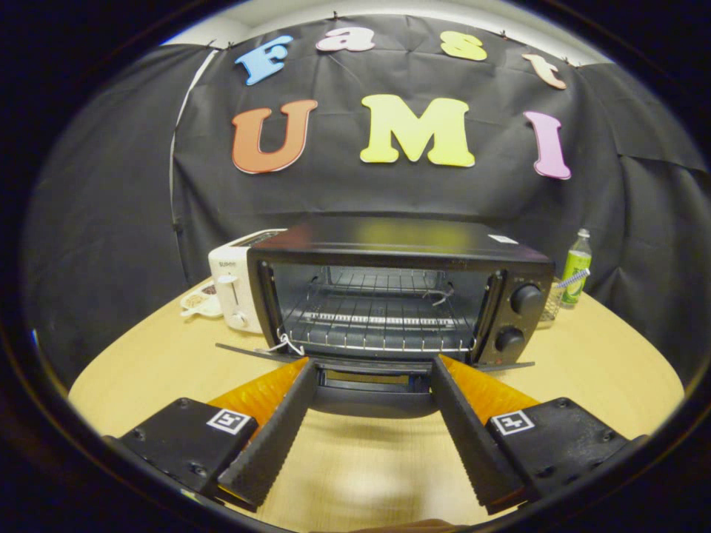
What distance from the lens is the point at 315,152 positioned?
646 mm

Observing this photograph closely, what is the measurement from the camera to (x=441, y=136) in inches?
23.31

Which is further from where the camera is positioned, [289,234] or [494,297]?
[289,234]

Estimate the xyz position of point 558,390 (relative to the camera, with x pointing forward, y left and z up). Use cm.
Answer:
(19.5, -27.0, -19.2)

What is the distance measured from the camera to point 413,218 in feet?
2.158

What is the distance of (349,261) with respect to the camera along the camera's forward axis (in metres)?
0.218

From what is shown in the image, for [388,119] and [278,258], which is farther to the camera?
[388,119]

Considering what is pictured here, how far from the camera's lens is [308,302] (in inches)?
14.91

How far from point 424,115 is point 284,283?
2.280 ft

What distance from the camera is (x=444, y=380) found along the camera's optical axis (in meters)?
0.111

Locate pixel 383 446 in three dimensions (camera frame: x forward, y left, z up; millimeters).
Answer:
(175, -22, -203)

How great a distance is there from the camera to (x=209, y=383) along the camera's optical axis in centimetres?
24.9

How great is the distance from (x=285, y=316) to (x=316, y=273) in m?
0.140

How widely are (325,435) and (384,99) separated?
0.900 meters

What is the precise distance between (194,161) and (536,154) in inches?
46.20

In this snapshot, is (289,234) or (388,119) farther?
(388,119)

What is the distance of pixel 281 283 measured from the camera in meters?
0.271
